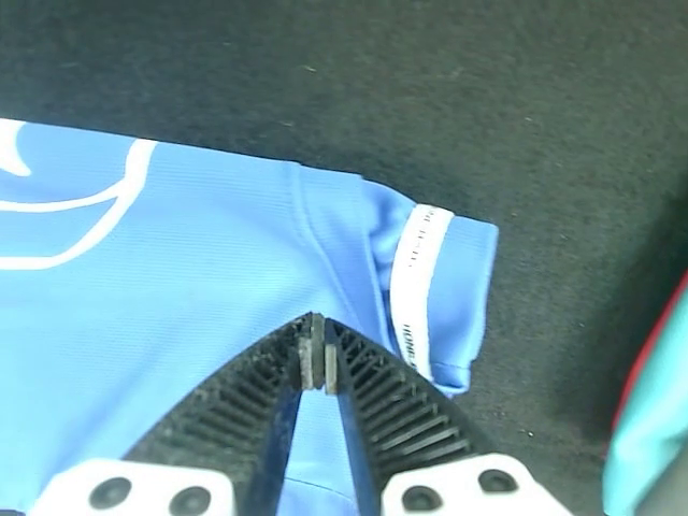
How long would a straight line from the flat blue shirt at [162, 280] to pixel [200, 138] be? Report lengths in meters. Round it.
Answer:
I get 0.05 m.
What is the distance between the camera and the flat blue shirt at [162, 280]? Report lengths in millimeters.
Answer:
It's about 179 mm away.
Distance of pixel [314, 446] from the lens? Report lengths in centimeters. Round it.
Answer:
Pixel [314, 446] sits about 20 cm away.
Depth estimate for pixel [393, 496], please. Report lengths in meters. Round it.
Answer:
The depth is 0.07 m.
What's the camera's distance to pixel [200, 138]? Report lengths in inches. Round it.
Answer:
It's roughly 7 in from the lens.
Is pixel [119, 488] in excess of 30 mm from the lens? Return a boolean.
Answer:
True
